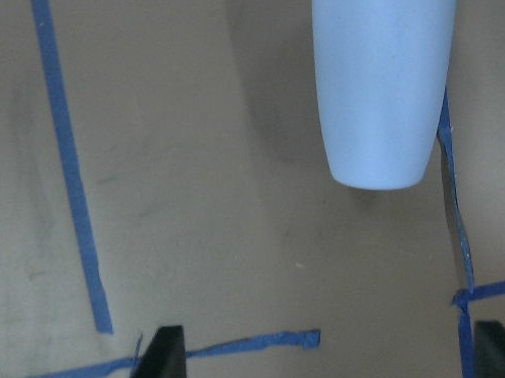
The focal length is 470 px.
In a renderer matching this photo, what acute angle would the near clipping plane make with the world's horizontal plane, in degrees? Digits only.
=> 9
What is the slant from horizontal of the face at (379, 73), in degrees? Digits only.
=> 14
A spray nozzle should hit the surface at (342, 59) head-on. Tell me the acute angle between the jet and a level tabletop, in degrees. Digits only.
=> 45
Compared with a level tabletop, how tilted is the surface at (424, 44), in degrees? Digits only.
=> 17
